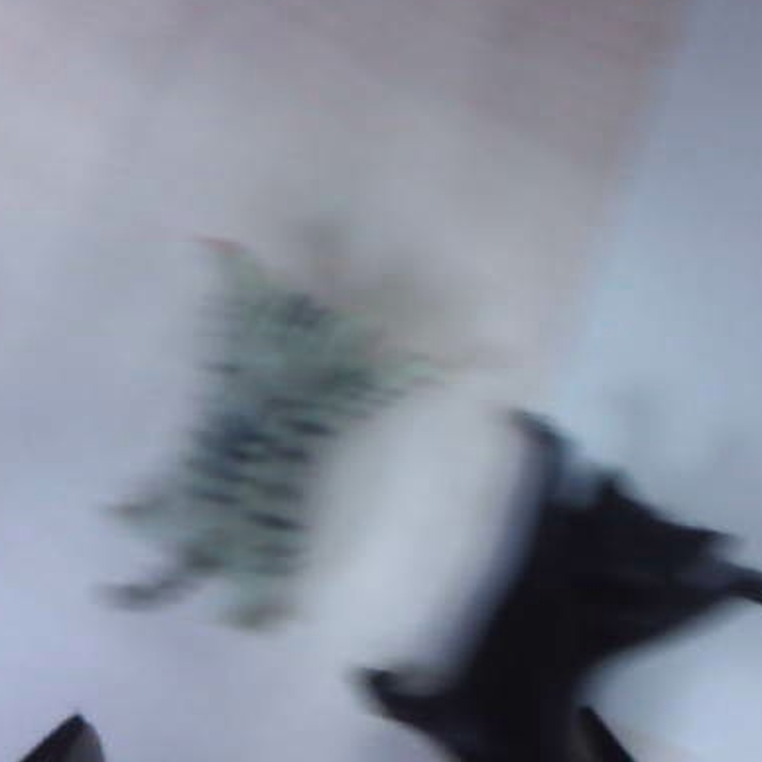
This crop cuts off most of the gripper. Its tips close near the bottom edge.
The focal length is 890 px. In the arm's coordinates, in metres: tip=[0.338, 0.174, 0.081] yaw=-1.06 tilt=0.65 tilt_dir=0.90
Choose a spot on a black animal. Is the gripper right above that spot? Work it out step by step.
Black animal: pixel (571, 631)
Where the gripper would land: (452, 632)
Gap right in the image ≈ 0.018 m
Gap up in the image ≈ 0.002 m
Image right, in the arm's axes = (cos(yaw), sin(yaw)) = (cos(-1.06), sin(-1.06)) = (0.489, -0.872)
Image up, in the arm's axes = (-sin(yaw), cos(yaw)) = (0.872, 0.489)
Move = gap right × image right + gap up × image up = 0.018 × (0.489, -0.872) + 0.002 × (0.872, 0.489) = (0.011, -0.015) m
Goal = tip + move = (0.338, 0.174) + (0.011, -0.015) = (0.349, 0.159) m
Distance to move = √(0.011² + (-0.015)²) = 0.019 m
Lined up (within 0.02 m)? 0.019 < 0.02, so yes
